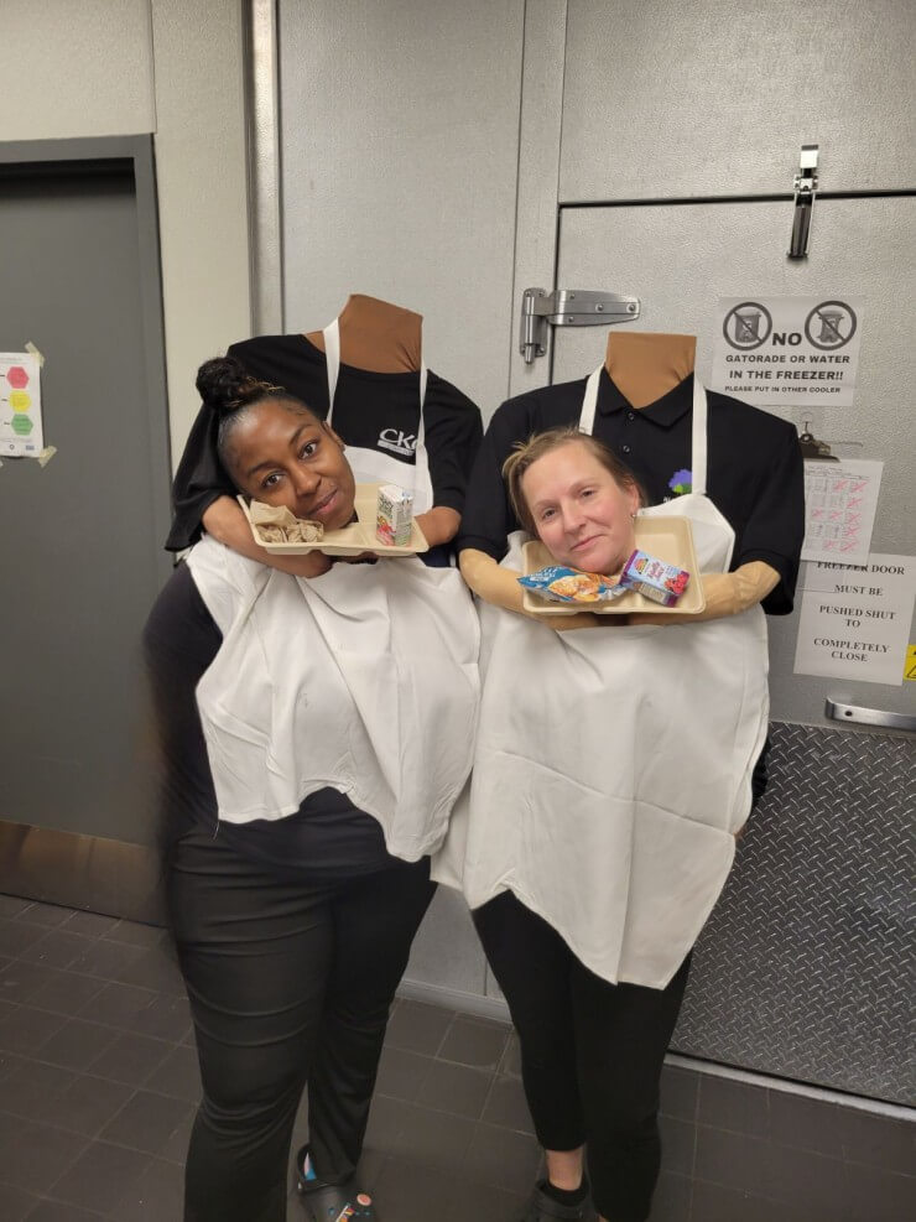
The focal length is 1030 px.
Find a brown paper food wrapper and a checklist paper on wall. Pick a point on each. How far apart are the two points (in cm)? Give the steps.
Brown paper food wrapper: pixel (284, 525), depth ≈ 143.0 cm
Checklist paper on wall: pixel (841, 509), depth ≈ 213.7 cm
Gap across the image ≈ 103.7 cm
Depth gap = 213.7 − 143.0 = 70.7 cm
Distance = √(gap across the image² + depth gap²) = √(103.7² + 70.7²) = 125.5 cm
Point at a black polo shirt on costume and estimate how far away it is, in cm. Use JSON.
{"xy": [661, 466], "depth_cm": 161.9}
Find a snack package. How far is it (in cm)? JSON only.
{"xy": [571, 585], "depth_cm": 142.1}
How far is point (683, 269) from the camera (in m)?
2.114
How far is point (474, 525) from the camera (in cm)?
160.3
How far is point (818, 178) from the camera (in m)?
2.004
